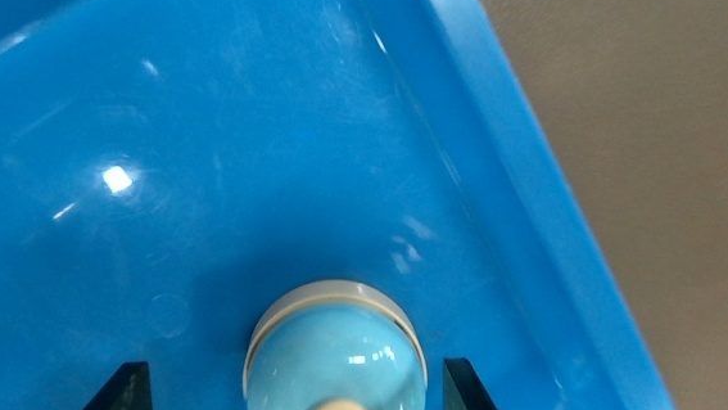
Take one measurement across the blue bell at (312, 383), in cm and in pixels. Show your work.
Real size ≈ 6.0 cm
Endpoints: (243, 383), (426, 383)
Size in pixels = 426 - 243 = 183 px
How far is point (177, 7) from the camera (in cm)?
16.4
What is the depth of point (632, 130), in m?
0.178
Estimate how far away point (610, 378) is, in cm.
15.7
